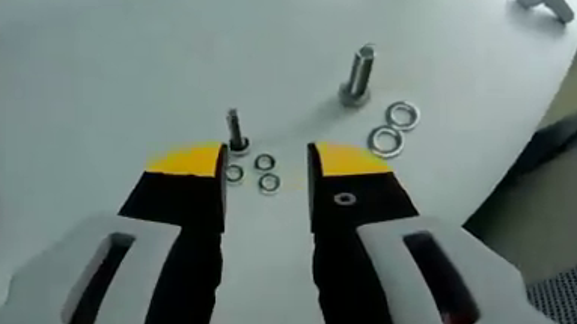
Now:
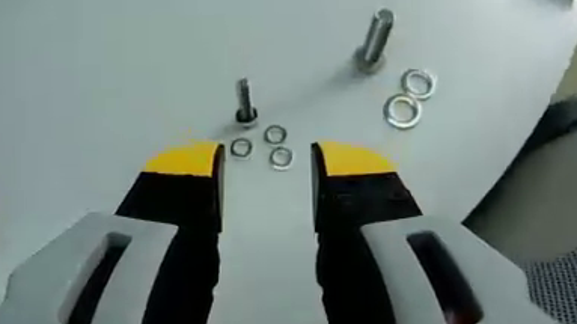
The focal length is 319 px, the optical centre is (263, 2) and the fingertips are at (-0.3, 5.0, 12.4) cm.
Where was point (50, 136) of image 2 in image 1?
[55, 155]
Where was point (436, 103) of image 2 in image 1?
[419, 133]
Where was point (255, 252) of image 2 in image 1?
[248, 266]
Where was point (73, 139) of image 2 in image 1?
[76, 159]
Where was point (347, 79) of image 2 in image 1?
[334, 111]
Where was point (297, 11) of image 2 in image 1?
[290, 49]
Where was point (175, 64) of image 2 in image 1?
[173, 96]
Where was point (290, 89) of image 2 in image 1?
[279, 121]
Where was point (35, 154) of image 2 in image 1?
[40, 171]
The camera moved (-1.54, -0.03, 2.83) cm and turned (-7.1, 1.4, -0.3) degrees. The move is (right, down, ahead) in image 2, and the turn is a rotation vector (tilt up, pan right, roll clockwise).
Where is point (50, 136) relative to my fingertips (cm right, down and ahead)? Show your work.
Same point in image 1: (55, 155)
Lens distortion: too large to triangulate
Depth by eye ≈ 23.6 cm
Right of the camera ≈ -20.4 cm
Down from the camera ≈ 12.8 cm
From the fingertips = (right, down, depth) - fingertips = (-20.4, 12.8, 23.6) - (-0.3, 5.0, 12.4) = (-20.1, 7.8, 11.2) cm
Would closing now pinch that exact spot? no
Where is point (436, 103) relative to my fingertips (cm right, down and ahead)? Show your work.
Same point in image 1: (419, 133)
Lens distortion: large, but it mostly cancels out here
Without the rotation = (419, 133) rotated by (7.1, -1.4, 0.3) degrees = (403, 88)
Shift in x = 403 - 436 = -33 px
Pixels from centre = 403 - 263 = 140 px
Depth = (focal length * move right - pixels from centre * move ahead) / shift = (319 * (-1.54) - 140 * 2.83) / (-33) = (-491.26 - 396.2) / (-33) = -887.46 / (-33) = 26.9 cm
Right of the camera ≈ 17.0 cm
Down from the camera ≈ 9.8 cm
From the fingertips = (right, down, depth) - fingertips = (17.0, 9.8, 26.9) - (-0.3, 5.0, 12.4) = (17.3, 4.8, 14.5) cm
Would closing now pinch that exact spot? no
